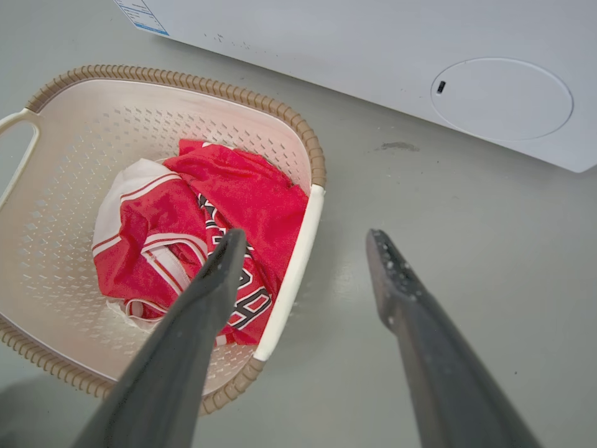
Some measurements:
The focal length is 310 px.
Input: What's the camera's distance to the surface at x=9, y=371? A rough figure will do.
Output: About 39 centimetres from the camera.
Input: What is the Euclidean distance between the surface at x=507, y=316 and the surface at x=498, y=358? A rough figure will do.
Output: About 4 centimetres.
Input: Given the surface at x=221, y=290 and the surface at x=563, y=304, return the one farther from the camera.
Output: It would be the surface at x=563, y=304.
Input: Distance, the surface at x=221, y=290 to the surface at x=549, y=46? A rough figure will do.
Output: Roughly 27 centimetres in a straight line.
Input: Camera distance of the surface at x=526, y=252? A rough figure will do.
Output: It's about 33 centimetres away.
